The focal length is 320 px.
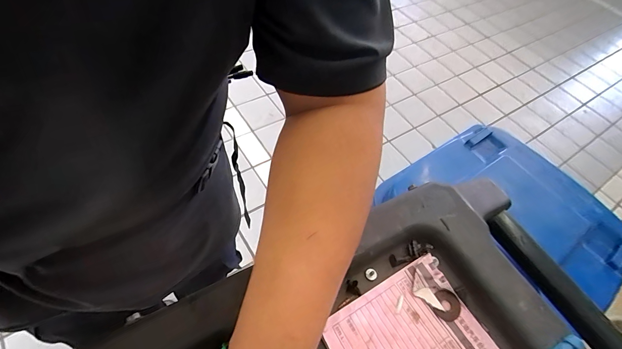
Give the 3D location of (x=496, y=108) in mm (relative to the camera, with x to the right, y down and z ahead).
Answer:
(1161, -413, 1982)

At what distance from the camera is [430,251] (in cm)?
34.6

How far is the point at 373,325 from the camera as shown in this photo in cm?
30.6

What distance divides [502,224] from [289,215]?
30.9cm

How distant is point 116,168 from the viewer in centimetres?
23.5

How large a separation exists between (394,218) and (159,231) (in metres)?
0.270

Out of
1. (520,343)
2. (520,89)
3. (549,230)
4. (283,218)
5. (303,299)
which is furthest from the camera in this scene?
(520,89)

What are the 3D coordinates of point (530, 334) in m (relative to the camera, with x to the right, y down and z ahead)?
(0.206, 0.150, 0.296)

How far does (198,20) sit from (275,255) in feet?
0.535

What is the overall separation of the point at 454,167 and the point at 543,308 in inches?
22.78

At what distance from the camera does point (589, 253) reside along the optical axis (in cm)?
65.7

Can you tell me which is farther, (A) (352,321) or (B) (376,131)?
(A) (352,321)

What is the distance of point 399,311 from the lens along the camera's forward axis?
316mm

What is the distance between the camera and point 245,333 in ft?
0.714

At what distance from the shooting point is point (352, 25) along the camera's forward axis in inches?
9.29

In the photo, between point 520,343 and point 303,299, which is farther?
point 520,343

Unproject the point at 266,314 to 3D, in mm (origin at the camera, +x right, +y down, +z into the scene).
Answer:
(-30, 96, 215)

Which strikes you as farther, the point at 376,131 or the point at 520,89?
the point at 520,89

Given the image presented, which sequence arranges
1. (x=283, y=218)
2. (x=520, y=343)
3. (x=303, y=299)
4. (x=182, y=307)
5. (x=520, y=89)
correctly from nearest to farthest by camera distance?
(x=303, y=299), (x=283, y=218), (x=182, y=307), (x=520, y=343), (x=520, y=89)

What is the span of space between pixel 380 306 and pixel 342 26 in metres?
0.260

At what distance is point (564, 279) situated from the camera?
1.209 feet

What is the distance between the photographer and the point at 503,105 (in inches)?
75.32

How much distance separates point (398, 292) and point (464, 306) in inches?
2.69
